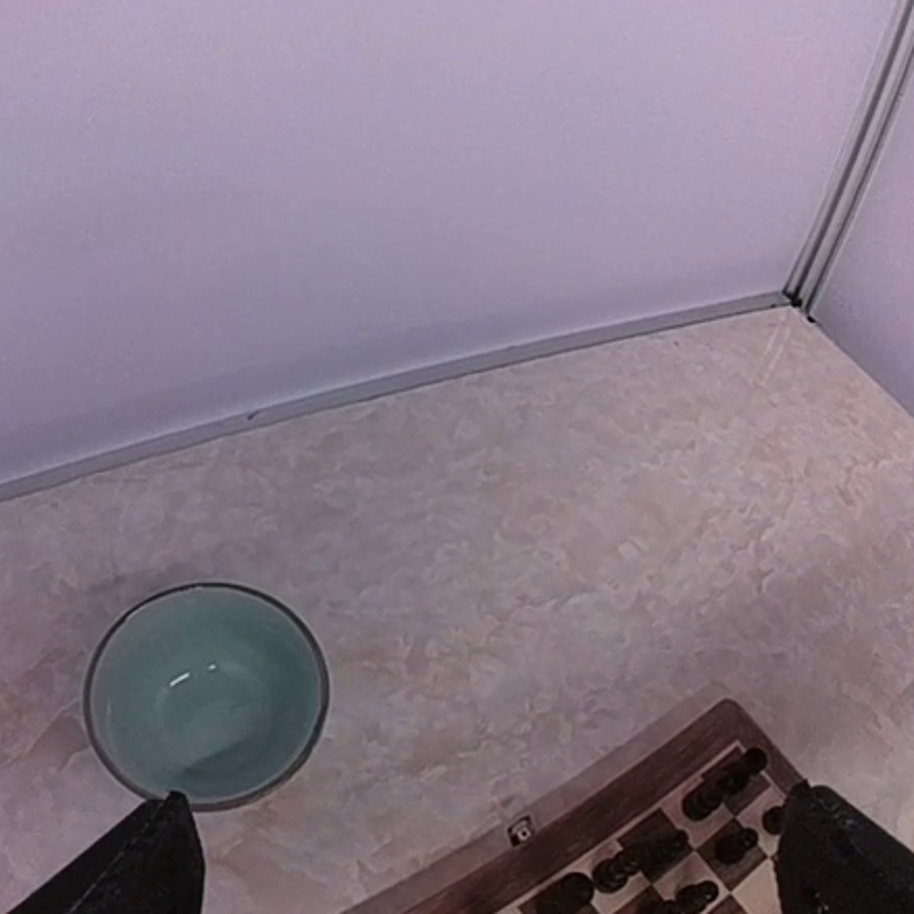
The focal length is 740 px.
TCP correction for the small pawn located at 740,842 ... 13.0 cm right / 21.6 cm down
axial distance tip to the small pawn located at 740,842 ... 14.5 cm
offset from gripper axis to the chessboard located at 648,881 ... 8.4 cm right / 23.1 cm down
